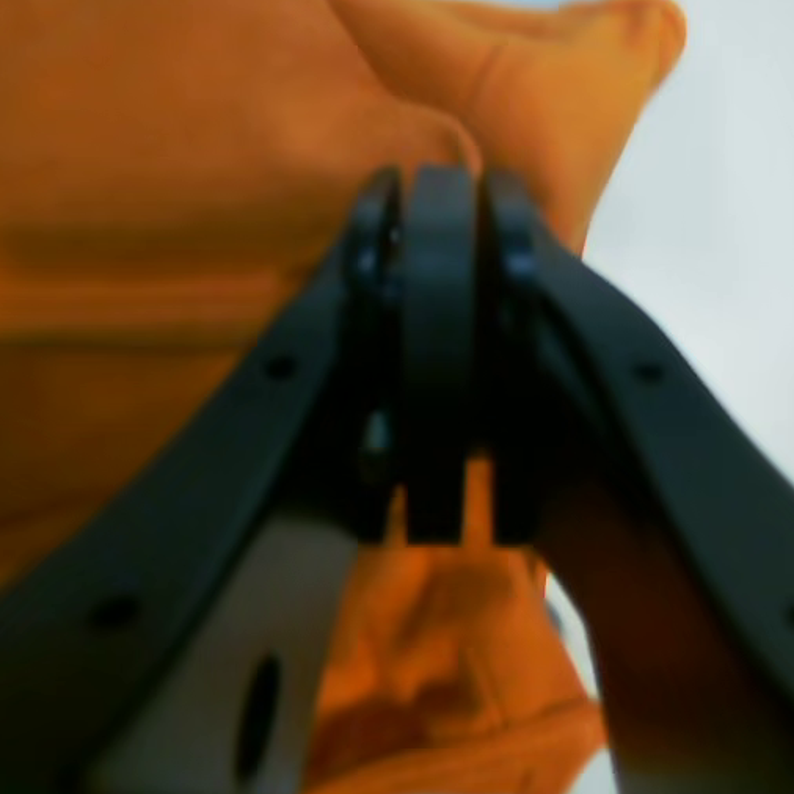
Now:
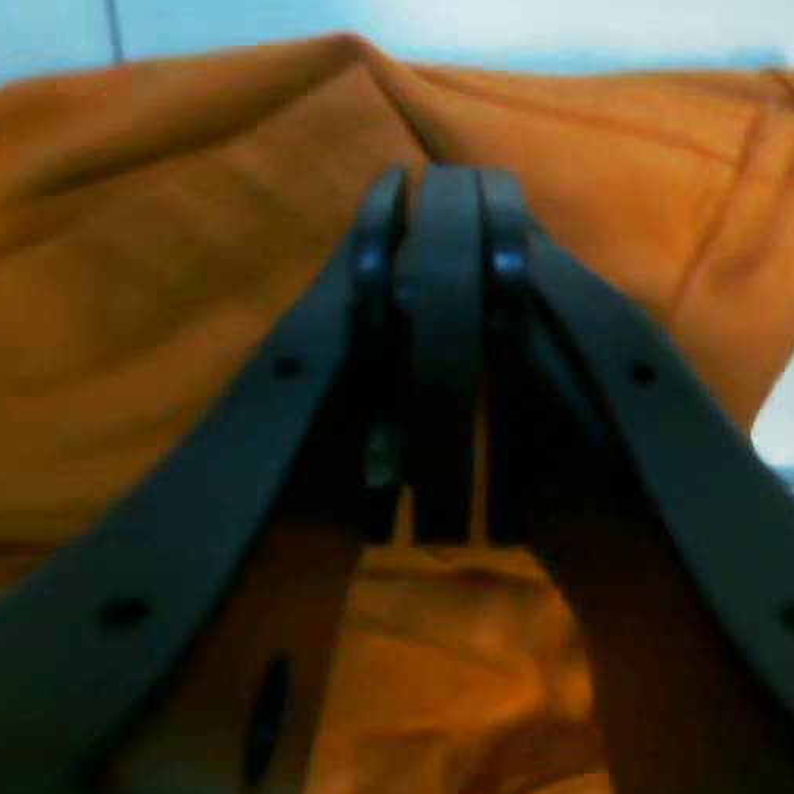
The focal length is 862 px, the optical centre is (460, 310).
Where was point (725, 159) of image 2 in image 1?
hidden
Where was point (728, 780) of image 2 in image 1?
on the gripper
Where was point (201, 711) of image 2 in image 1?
on the gripper
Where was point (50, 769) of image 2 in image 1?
on the gripper
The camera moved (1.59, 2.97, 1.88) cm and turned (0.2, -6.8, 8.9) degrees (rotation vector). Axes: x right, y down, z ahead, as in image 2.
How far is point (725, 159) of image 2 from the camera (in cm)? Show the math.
Same point in image 1: hidden, so can't triangulate
Depth by eye: about 15.1 cm
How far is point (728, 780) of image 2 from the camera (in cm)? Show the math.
Same point in image 1: it moves with the camera, so can't triangulate
Depth by eye: about 6.0 cm
